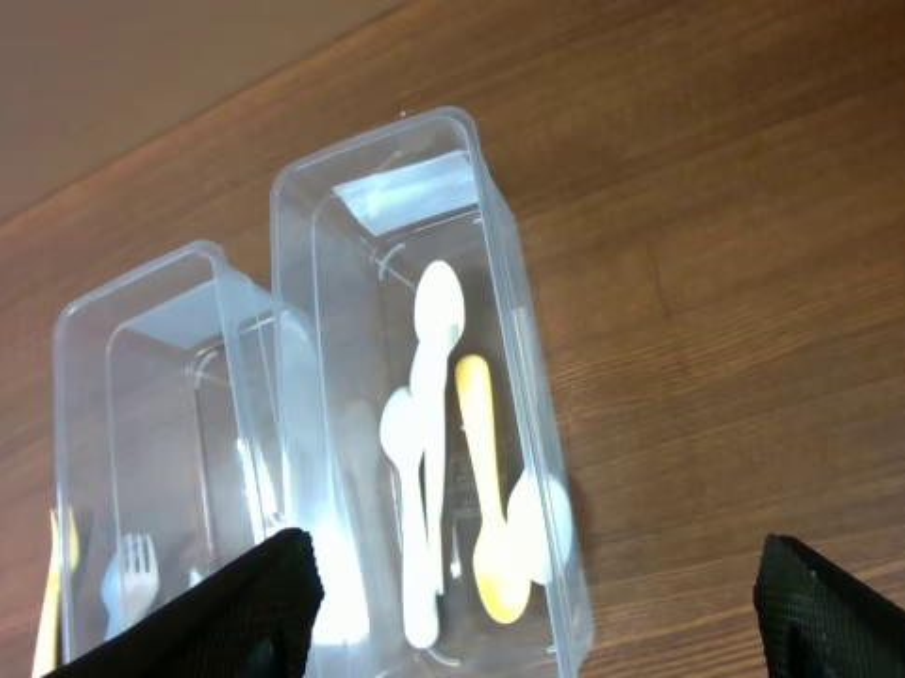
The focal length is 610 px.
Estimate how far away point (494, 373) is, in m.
0.399
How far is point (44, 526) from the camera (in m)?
0.477
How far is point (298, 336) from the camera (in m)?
0.360
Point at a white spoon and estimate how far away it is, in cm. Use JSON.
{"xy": [400, 432], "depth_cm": 39.8}
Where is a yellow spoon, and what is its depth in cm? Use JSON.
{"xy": [506, 584], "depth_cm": 34.7}
